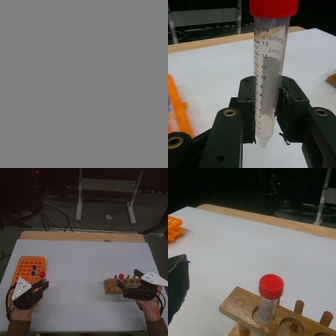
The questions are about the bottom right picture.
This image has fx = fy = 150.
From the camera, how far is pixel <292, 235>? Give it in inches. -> 16.8 in
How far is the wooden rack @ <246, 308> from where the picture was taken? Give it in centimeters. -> 16.0 cm
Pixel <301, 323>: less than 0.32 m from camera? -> yes
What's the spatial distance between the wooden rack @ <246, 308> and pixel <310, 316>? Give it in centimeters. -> 13.2 cm
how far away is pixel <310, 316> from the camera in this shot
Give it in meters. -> 0.239 m
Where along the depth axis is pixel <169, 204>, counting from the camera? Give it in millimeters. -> 1222 mm
